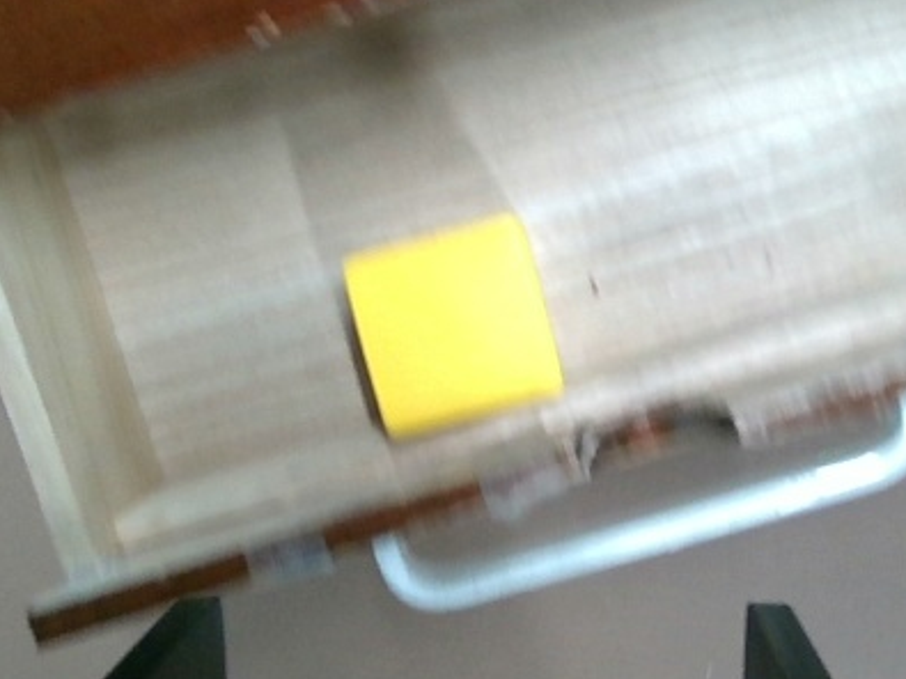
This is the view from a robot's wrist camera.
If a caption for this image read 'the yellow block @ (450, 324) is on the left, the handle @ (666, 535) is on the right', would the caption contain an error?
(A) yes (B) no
B
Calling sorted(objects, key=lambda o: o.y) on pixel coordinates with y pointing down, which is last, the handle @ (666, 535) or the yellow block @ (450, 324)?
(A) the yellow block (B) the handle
B
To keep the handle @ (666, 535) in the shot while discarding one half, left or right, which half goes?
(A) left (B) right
A
